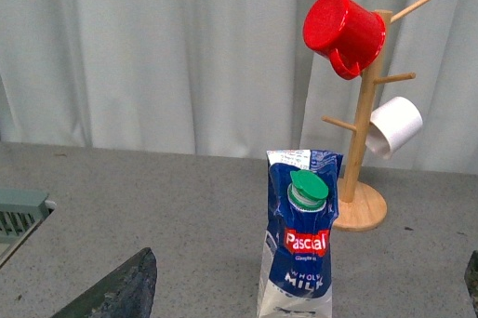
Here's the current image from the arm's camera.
(1) What's the distance between the red mug at (343, 31) and the milk at (298, 255), in inches? Don't use digits.
Solution: Ten inches.
(2) What's the grasp width for the red mug at (343, 31), in inches? Don't use digits.
Solution: Four inches.
(3) Pick the farther one: the milk at (298, 255) or the red mug at (343, 31).
Solution: The red mug.
